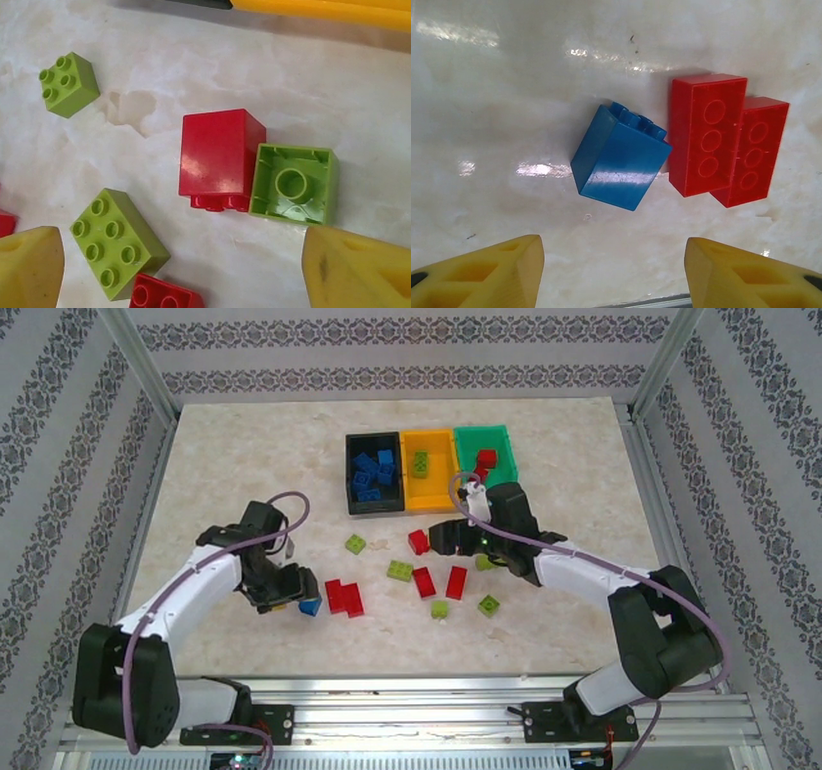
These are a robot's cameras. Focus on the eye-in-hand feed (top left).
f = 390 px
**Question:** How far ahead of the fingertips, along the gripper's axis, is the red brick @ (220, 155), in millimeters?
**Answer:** That'd be 74 millimeters.

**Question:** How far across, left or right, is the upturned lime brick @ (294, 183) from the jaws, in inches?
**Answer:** Should be 2 inches to the right.

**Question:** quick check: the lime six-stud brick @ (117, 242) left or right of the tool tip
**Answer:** My answer: left.

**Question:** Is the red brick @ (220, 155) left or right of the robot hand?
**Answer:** Should be right.

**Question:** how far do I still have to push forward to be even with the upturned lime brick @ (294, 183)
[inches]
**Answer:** Looks like 3 inches.

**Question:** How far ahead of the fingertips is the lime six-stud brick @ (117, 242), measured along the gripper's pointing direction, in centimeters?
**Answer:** Estimated 8 centimeters.

